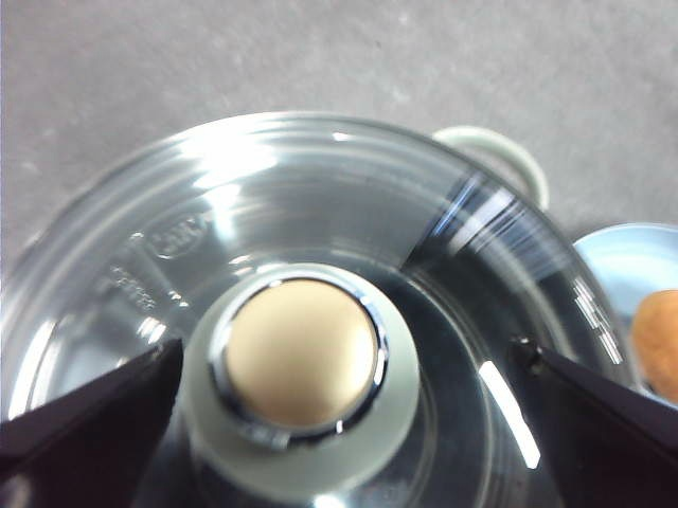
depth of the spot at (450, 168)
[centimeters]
About 22.0 centimeters.
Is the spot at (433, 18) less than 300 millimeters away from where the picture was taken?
no
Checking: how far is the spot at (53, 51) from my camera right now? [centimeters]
I'd say 40.7 centimeters.
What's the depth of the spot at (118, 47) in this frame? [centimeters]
About 41.1 centimeters.
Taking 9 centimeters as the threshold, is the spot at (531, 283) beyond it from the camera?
yes
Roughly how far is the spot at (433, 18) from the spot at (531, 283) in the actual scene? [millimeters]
Looks like 329 millimeters.
